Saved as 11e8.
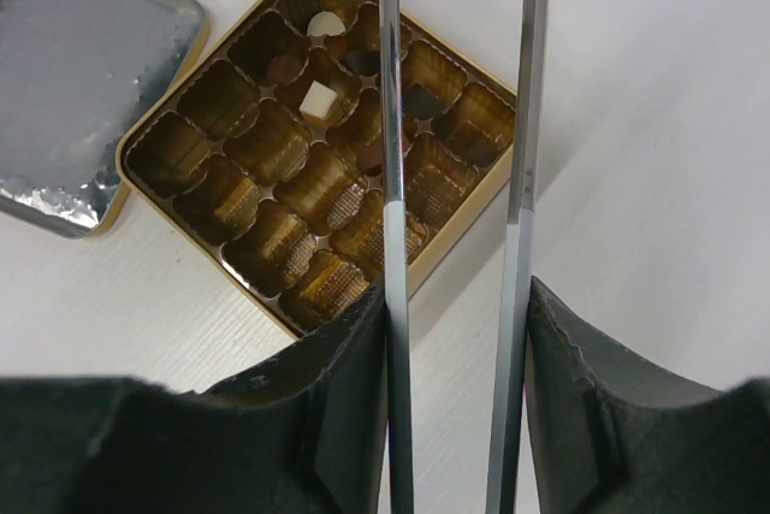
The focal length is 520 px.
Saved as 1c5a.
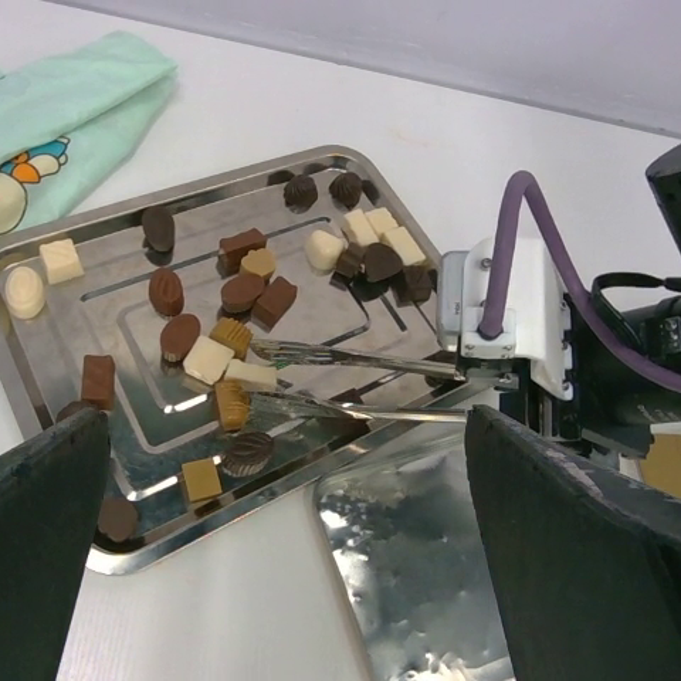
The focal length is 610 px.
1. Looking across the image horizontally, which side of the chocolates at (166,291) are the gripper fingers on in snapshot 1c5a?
Right
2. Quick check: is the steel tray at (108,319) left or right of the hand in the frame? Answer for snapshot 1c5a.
Left
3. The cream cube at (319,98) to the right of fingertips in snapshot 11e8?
No
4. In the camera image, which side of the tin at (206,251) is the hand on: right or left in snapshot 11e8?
Right
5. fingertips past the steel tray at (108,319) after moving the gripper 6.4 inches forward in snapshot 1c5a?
No
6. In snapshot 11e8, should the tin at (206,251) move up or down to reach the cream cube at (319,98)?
Up
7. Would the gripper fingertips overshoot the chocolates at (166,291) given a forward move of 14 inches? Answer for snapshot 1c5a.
Yes
